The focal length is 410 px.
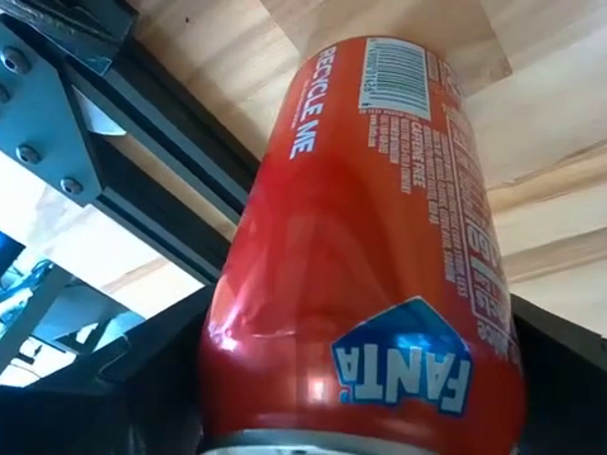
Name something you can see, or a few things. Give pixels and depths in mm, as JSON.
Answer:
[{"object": "red soda can", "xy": [371, 240], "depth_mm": 70}, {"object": "black frame rail", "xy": [183, 154], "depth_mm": 165}]

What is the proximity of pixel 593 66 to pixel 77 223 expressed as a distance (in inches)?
9.93

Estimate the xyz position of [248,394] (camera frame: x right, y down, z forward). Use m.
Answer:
(-0.008, 0.026, 0.063)

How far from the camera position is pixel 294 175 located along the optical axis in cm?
8.6

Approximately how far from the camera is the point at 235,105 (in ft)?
0.534

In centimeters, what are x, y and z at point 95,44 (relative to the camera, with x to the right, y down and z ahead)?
(-6.4, -5.6, 12.6)

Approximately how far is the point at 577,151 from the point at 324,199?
122mm

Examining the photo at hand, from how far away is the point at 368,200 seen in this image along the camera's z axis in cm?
7.6

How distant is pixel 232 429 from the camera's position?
0.206 ft

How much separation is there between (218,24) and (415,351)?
0.128 meters

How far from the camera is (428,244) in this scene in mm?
71

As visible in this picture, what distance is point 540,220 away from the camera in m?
0.174

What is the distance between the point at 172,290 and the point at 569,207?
0.228 metres

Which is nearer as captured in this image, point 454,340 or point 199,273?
point 454,340

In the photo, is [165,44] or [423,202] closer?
[423,202]

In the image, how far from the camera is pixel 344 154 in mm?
85

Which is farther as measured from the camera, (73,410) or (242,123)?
(242,123)

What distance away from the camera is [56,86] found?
14.4 cm
